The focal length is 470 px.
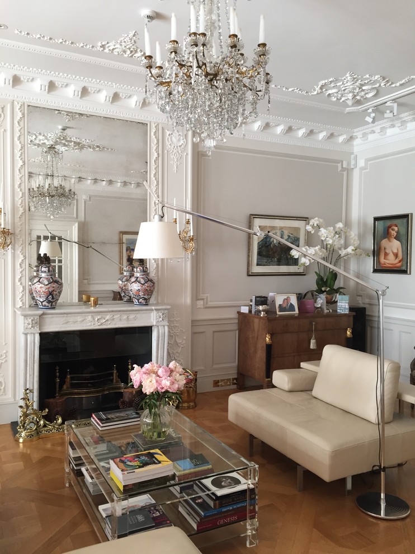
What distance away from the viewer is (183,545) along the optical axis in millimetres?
1763

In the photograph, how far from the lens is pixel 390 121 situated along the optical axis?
17.2 ft

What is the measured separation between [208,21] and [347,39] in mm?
1253

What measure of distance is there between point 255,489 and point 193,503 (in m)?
0.34

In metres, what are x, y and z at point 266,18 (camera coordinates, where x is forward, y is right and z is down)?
(3.24, 0.41, -1.79)

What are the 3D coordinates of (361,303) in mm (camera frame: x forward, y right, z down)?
(6016, 1969, 341)

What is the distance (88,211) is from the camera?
14.5 feet

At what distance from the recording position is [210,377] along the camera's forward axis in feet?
17.3

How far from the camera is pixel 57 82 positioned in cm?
422

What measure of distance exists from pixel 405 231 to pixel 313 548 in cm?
389

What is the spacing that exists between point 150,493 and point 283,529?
2.67ft

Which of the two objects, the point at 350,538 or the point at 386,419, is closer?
the point at 350,538

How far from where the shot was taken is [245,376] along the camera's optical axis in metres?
5.42

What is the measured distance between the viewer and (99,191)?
177 inches

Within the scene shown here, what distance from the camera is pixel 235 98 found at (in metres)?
2.79

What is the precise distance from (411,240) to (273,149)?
189 centimetres

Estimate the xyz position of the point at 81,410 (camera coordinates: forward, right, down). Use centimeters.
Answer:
(430, -116, 122)

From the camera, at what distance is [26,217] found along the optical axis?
4.21m

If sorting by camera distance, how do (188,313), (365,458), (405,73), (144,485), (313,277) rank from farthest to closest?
(313,277), (188,313), (405,73), (365,458), (144,485)

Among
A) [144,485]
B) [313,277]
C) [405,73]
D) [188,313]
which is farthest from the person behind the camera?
[313,277]

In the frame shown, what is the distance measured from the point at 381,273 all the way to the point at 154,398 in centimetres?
388

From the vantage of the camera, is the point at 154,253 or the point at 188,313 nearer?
the point at 154,253
